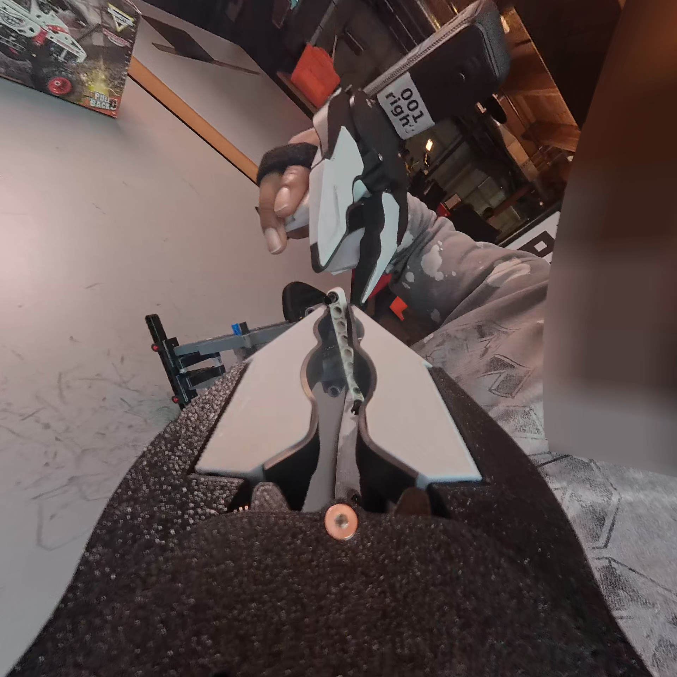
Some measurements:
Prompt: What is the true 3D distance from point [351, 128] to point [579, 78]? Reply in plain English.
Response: Estimated: 173.4 in.

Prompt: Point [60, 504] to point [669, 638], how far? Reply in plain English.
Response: roughly 14.1 in

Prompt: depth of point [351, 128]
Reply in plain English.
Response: The depth is 7.3 in.

